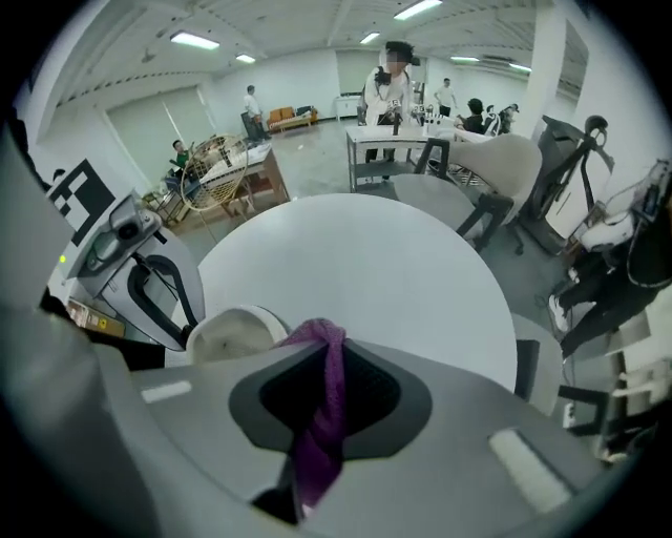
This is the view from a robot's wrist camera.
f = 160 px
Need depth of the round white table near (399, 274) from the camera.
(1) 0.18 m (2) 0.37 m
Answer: 1
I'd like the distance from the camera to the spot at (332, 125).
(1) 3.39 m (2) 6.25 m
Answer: 1
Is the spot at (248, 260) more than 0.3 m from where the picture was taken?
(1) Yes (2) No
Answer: 2
